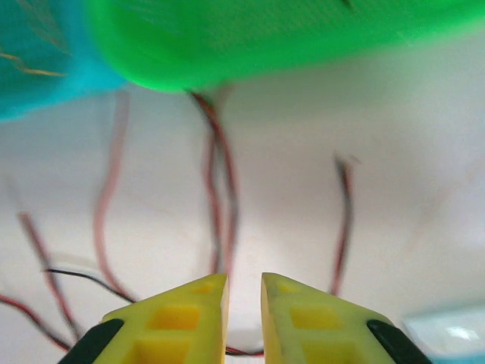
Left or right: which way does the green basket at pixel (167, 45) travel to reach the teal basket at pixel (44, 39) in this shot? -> left
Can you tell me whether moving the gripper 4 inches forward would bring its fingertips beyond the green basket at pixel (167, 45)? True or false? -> false
